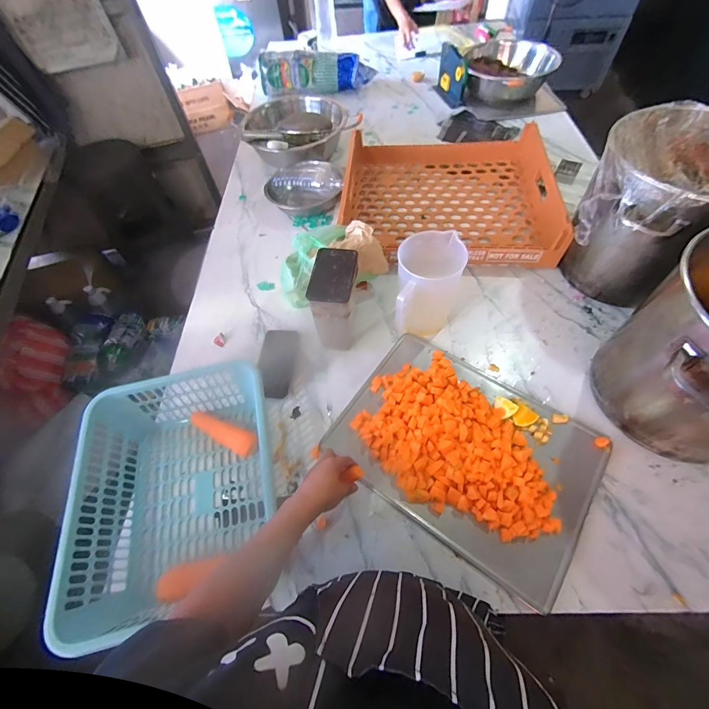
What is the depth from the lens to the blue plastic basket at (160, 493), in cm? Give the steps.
Edges: (252, 366), (50, 652)
Physical size across the line of sight ≈ 60.9 cm
Size in pixels = sqrt((252 - 50)^2 + (652 - 366)^2) = 350 px
Focal length ≈ 340 px
Distance = focal length * physical size / size in pixels = 340 * 60.9 / 350 = 59.2 cm
